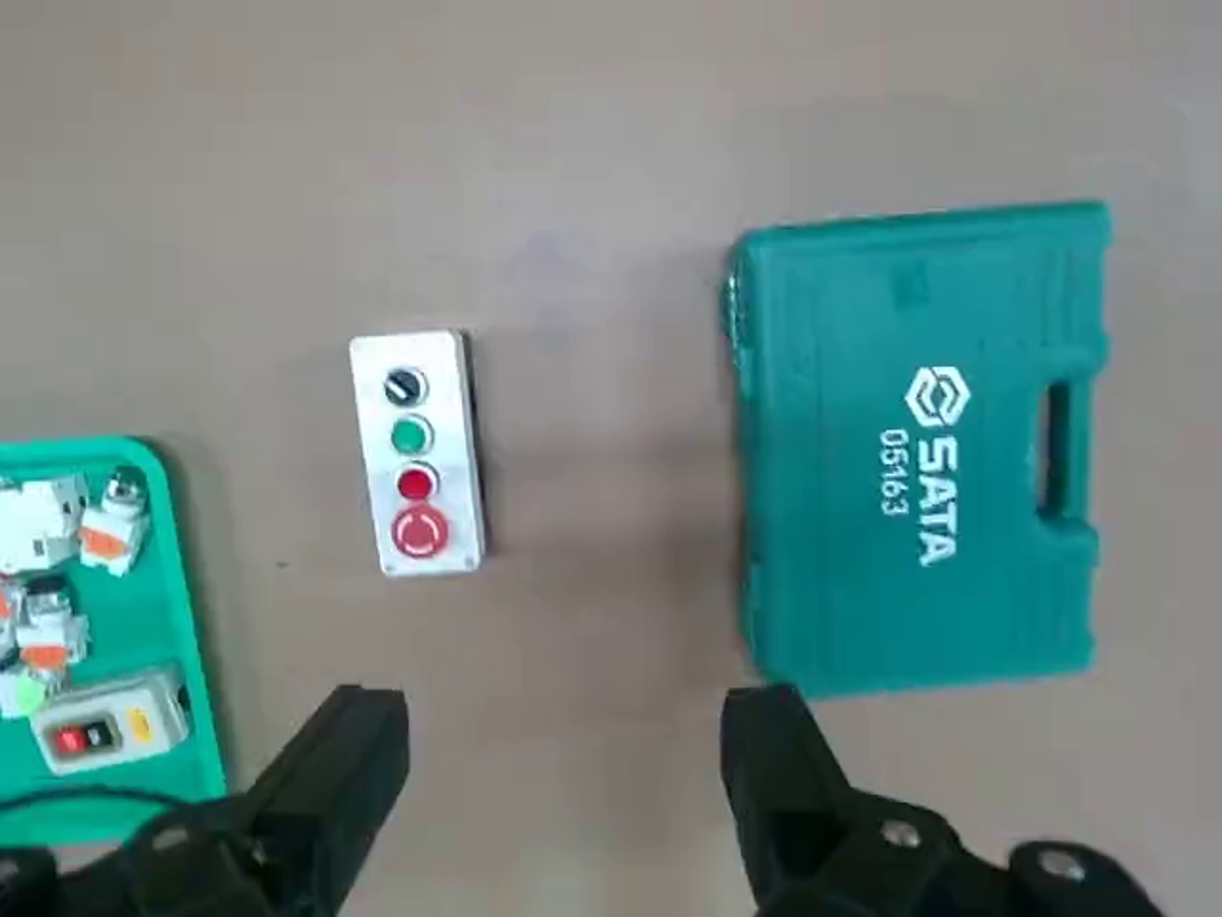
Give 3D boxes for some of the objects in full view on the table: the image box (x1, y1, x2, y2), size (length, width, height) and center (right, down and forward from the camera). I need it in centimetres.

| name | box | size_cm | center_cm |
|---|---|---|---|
| green plastic tool case | [724, 203, 1109, 697] | [33.5, 25.9, 7.4] | [22.1, -0.3, 55.0] |

